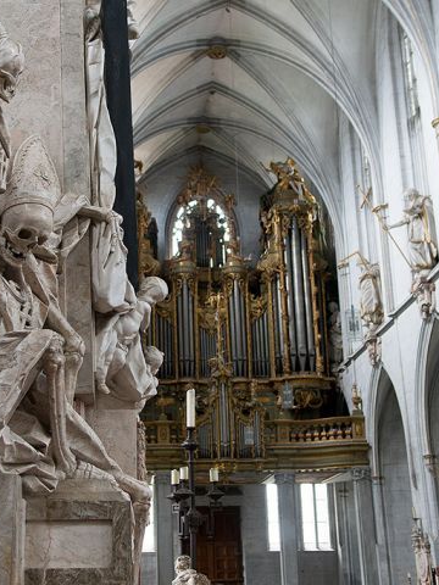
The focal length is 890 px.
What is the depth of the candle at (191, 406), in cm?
812.5
